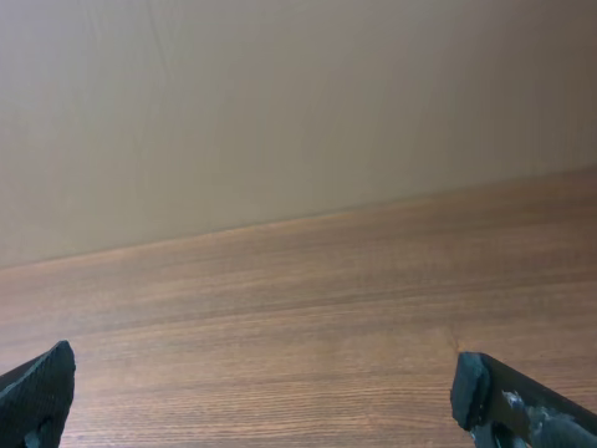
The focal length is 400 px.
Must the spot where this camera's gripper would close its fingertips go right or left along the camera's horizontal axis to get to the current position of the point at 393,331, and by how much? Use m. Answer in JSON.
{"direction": "right", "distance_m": 0.092}

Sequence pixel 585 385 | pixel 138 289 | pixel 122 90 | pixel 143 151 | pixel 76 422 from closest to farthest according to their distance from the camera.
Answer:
1. pixel 585 385
2. pixel 76 422
3. pixel 138 289
4. pixel 122 90
5. pixel 143 151

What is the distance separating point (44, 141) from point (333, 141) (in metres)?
0.453

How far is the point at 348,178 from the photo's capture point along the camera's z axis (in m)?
0.610

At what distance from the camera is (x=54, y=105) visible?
1.904 feet

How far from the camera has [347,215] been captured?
606mm

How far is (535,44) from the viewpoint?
0.520 metres

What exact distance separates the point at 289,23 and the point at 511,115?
32.1cm

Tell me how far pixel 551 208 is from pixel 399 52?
0.879 feet

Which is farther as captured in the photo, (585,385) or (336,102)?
(336,102)

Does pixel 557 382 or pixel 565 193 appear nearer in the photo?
pixel 557 382

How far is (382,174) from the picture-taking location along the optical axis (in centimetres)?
60.5

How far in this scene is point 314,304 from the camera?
429 millimetres

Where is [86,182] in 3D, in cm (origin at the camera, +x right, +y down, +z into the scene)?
(-34.7, -6.8, 63.4)

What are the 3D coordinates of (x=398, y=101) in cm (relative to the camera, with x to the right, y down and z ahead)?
(13.5, -16.6, 55.7)

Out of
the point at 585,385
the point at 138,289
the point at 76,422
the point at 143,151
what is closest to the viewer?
the point at 585,385

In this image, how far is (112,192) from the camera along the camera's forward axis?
639 mm

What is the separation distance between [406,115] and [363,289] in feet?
0.877

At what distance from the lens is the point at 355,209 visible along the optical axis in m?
0.622

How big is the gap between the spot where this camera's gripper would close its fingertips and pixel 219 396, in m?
0.275

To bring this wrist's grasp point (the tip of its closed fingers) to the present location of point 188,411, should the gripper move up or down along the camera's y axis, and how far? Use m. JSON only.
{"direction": "down", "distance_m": 0.121}

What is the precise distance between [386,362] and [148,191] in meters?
0.464

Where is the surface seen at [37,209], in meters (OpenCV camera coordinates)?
(-0.449, -0.025, 0.660)

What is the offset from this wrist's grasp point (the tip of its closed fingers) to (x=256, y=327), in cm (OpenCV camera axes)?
(-3.6, 7.2, 31.7)

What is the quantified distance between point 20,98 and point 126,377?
469 mm

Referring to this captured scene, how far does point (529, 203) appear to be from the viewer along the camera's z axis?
1.738 ft
